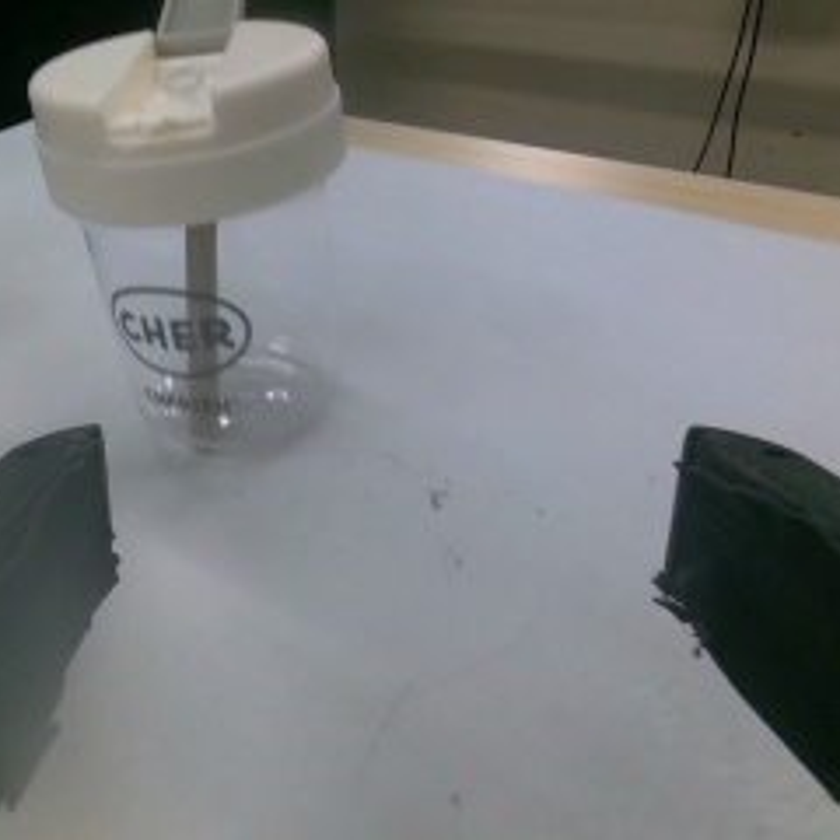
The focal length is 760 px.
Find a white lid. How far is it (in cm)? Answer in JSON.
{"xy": [183, 138], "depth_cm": 17.2}
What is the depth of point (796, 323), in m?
0.280
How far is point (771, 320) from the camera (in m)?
0.284
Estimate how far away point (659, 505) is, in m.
0.216
